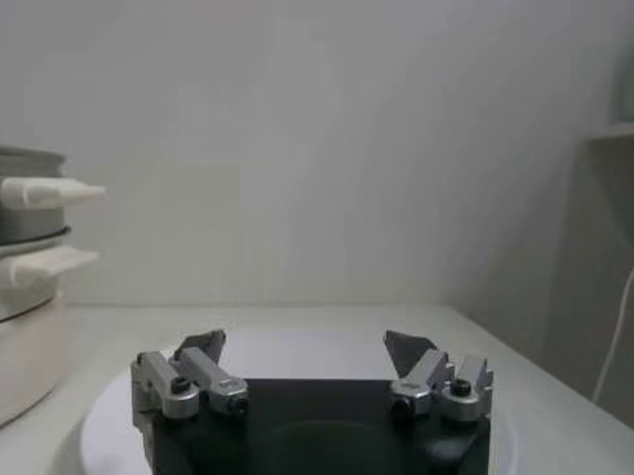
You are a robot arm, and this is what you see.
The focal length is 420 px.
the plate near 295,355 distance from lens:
0.489m.
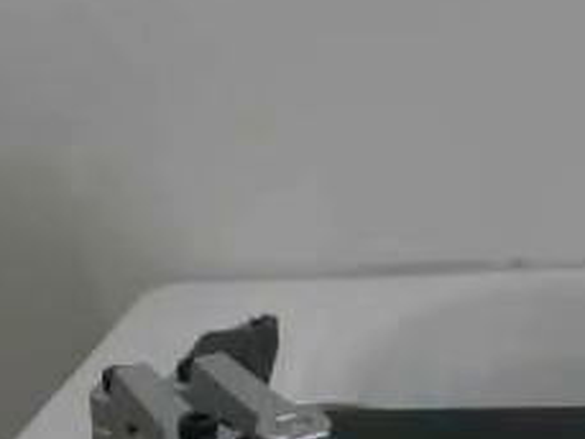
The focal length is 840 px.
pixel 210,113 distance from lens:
0.731m.
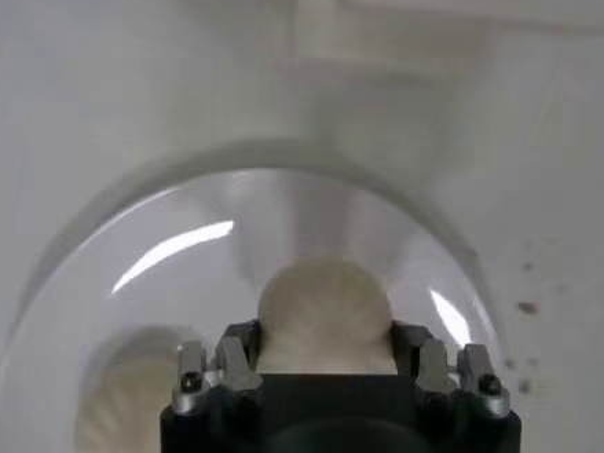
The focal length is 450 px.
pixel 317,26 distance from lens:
0.324m.
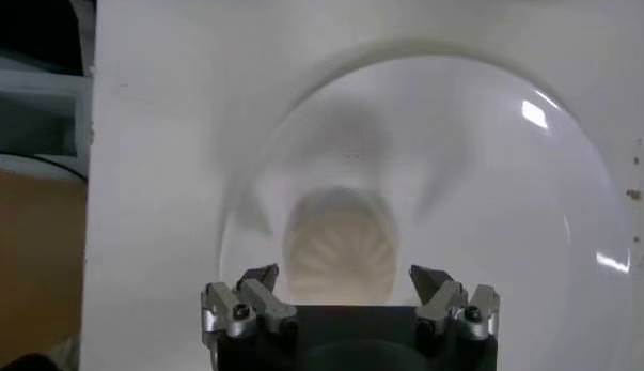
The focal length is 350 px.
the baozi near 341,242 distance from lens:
0.266m.
